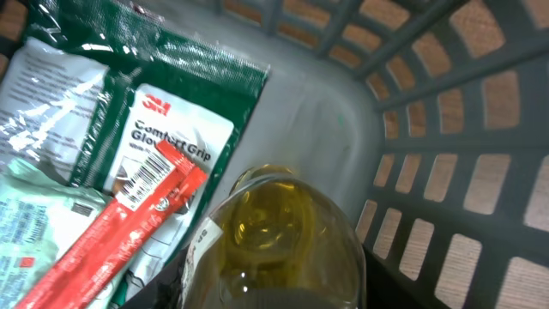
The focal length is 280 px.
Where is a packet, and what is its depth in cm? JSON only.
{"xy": [165, 183], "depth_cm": 15.1}
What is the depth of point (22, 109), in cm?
15.7
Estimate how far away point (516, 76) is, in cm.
9.6
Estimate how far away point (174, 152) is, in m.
0.157
